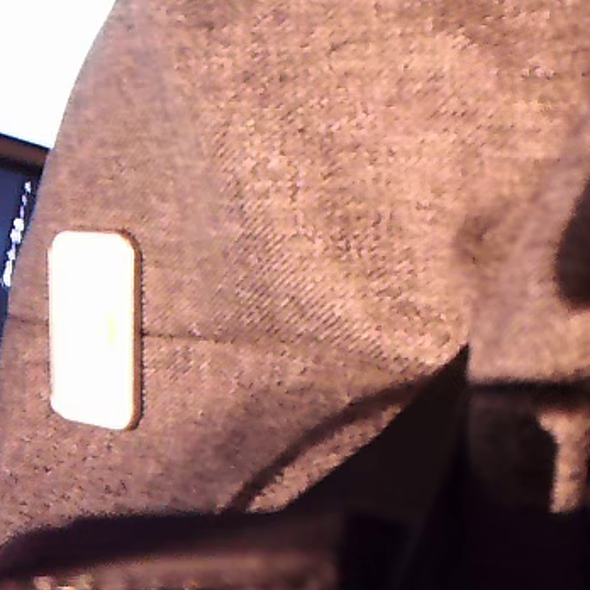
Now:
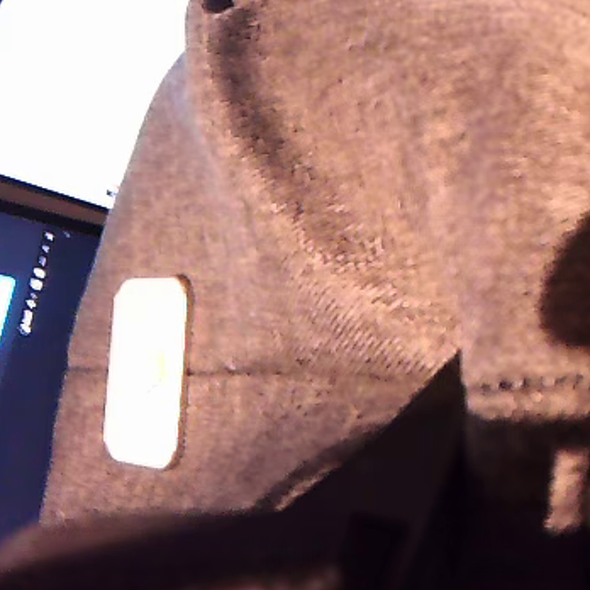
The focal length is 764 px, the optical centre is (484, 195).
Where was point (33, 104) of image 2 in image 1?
[1, 50]
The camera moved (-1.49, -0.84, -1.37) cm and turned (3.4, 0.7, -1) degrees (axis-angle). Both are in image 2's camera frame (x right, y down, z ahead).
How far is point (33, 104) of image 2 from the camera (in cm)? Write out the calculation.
Match in image 1: (1, 50)
Lens distortion: small
Corrected for the turn = (1, 50) rotated by (-3.4, -0.7, 1) degrees = (-5, 87)
Parallax in x = -5 - 33 = -38 px
Pixels from centre = -5 - 484 = -489 px
Depth = (focal length × move right - pixels from centre × move ahead) / parallax = (764 × (-1.49) - (-489) × (-1.37)) / (-38) = (-1138.36 - 669.93) / (-38) = -1808.29 / (-38) = 47.6 cm
